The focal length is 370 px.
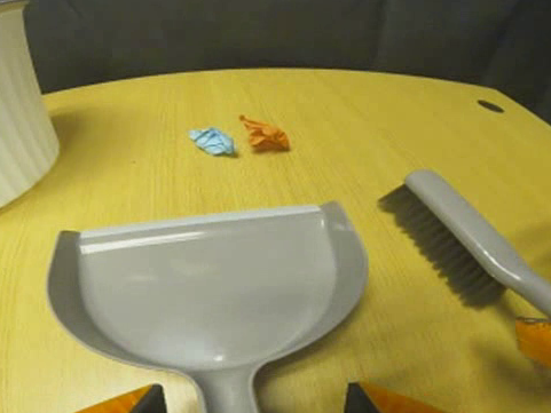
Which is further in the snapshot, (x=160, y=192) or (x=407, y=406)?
(x=160, y=192)

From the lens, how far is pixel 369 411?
102 millimetres

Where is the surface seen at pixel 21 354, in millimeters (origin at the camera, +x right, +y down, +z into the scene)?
(-139, 85, 148)

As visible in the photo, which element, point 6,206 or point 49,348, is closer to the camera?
point 49,348

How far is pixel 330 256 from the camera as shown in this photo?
0.208 meters

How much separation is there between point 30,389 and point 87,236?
10.7cm

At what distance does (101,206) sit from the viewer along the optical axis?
0.242 metres

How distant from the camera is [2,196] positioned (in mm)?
234

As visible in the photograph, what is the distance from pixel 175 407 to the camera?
0.450 ft

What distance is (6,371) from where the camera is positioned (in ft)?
0.451

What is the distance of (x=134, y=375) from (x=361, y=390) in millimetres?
107

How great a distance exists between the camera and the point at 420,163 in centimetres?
31.0

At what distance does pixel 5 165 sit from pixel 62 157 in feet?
0.227

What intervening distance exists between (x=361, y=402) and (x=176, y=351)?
92mm

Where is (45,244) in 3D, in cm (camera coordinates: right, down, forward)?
(-15.5, 2.3, 21.2)

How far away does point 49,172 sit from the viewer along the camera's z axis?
0.901 ft

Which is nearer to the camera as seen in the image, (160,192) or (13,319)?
(13,319)
